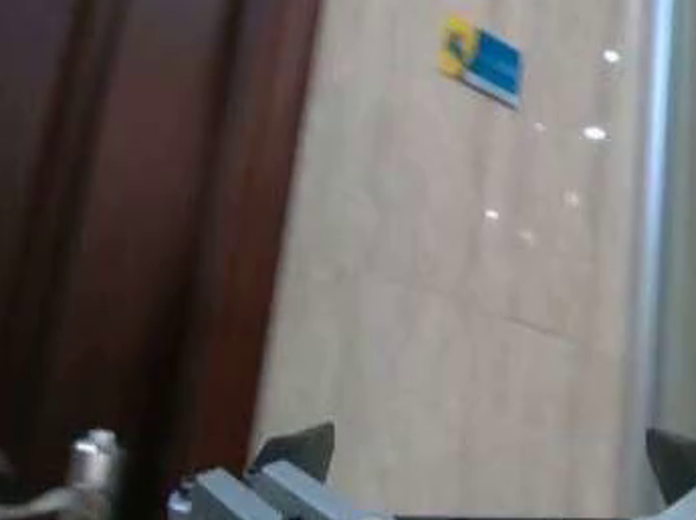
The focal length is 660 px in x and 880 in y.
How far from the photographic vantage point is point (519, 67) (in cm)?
83.6

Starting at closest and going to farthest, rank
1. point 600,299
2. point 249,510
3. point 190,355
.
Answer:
point 249,510
point 190,355
point 600,299

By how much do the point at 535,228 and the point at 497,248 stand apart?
66 millimetres

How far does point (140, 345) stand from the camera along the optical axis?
2.367 ft

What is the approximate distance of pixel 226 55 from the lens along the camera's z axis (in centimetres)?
78.3

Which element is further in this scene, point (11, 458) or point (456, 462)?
point (456, 462)

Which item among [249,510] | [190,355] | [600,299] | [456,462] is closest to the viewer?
[249,510]

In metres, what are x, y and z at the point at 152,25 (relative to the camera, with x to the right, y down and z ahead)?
(-0.210, -0.195, 0.765)

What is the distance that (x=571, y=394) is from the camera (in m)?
0.81

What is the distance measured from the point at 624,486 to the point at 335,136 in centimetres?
49.8

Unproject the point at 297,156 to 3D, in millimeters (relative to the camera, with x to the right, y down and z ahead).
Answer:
(-49, -81, 696)

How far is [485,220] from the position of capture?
2.590 feet

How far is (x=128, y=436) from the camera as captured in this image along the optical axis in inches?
27.87

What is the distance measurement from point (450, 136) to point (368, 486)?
318 mm

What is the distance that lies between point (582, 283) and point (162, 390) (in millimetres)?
513

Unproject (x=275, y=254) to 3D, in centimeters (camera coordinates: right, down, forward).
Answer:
(-6.8, -0.4, 67.2)

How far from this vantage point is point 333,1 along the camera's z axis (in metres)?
0.74

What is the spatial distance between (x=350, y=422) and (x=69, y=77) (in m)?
0.39

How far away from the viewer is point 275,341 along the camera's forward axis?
0.68m

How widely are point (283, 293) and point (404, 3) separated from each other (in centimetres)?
30.0

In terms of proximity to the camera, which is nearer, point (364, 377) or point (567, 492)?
point (364, 377)

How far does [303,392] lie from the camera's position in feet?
2.25

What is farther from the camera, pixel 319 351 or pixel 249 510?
pixel 319 351
